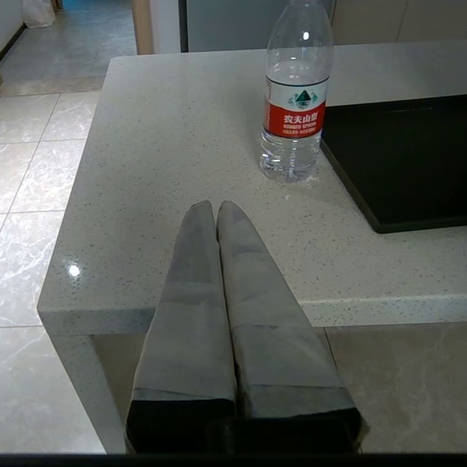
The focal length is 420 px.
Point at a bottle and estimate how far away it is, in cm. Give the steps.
Pixel: (300, 46)
Edge pixels: (266, 88), (326, 92)
Size in pixels = √((326 − 266)² + (92 − 88)²) = 60 px
True size ≈ 6.0 cm
Distance = focal length × true size / size in pixels = 420 × 6.0 / 60 = 42.0 cm
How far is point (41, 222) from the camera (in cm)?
191.9
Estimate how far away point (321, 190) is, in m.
0.491
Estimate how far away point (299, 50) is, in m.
0.404
